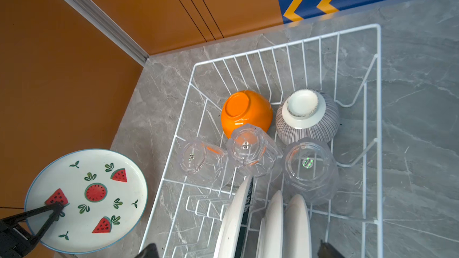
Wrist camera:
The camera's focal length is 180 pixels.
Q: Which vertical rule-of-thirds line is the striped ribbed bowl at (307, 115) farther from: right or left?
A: Left
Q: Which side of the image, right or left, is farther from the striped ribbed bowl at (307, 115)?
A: Left
